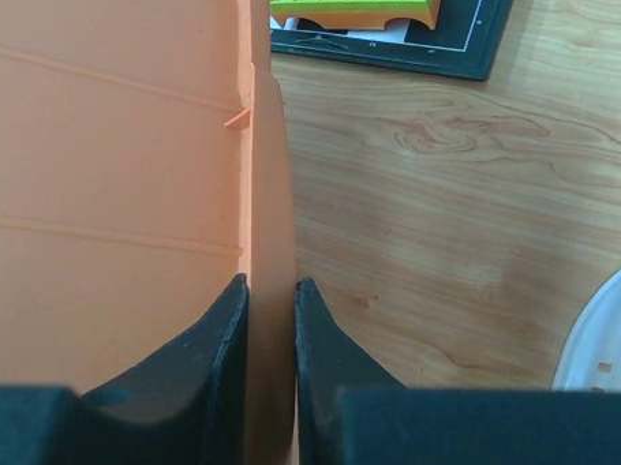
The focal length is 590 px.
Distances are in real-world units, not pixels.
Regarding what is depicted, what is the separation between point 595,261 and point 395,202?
106 mm

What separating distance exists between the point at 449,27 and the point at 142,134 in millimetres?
223

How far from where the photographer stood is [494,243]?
306 millimetres

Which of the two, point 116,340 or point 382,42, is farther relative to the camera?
point 382,42

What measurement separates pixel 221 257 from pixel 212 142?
0.03m

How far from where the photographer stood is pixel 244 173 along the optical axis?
161 mm

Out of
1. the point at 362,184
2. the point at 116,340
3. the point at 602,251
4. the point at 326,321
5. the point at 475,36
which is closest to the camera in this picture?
the point at 326,321

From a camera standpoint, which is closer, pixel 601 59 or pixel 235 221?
pixel 235 221

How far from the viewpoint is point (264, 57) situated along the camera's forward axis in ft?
0.55

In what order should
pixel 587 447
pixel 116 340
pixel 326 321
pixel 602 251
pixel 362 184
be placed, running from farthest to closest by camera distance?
pixel 362 184
pixel 602 251
pixel 116 340
pixel 326 321
pixel 587 447

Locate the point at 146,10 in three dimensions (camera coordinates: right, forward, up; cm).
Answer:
(-4.7, 16.5, 6.4)

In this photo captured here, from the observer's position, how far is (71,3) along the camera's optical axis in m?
0.16

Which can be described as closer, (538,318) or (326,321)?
(326,321)

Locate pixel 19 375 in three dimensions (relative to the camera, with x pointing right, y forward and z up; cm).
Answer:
(-6.7, 13.4, -3.3)

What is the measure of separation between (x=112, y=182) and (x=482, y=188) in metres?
0.22

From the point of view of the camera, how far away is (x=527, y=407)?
3.4 cm

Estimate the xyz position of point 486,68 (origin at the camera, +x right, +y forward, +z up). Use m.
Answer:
(0.093, 0.307, 0.086)

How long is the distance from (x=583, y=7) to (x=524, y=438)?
34.3cm

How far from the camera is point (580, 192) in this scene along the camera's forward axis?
0.30 m

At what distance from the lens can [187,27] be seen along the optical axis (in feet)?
0.55

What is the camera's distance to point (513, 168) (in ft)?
1.02

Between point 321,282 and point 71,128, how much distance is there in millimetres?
207

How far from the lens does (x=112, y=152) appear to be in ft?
0.50
